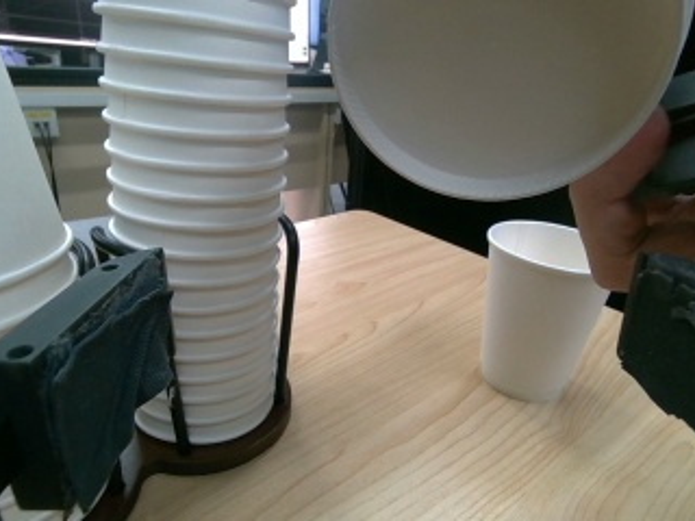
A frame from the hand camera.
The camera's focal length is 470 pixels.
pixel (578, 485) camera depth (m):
0.267
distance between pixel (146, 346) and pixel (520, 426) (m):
0.288
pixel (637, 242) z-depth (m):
0.166
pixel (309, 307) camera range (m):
0.434
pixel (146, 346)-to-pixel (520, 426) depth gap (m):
0.228
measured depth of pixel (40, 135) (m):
1.341
